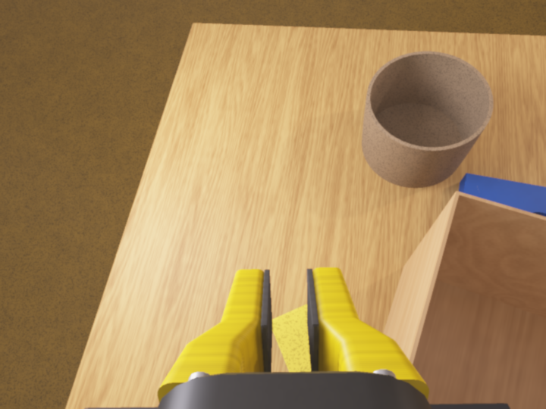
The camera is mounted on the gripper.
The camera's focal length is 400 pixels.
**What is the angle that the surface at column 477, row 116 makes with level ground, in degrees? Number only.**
89

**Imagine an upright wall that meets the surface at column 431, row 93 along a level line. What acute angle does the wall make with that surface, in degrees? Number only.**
2

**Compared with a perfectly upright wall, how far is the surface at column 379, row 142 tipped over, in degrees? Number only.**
0

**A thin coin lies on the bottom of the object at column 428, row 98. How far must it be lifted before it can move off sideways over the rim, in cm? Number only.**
8

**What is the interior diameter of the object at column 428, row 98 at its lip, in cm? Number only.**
12

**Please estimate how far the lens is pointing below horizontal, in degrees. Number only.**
66

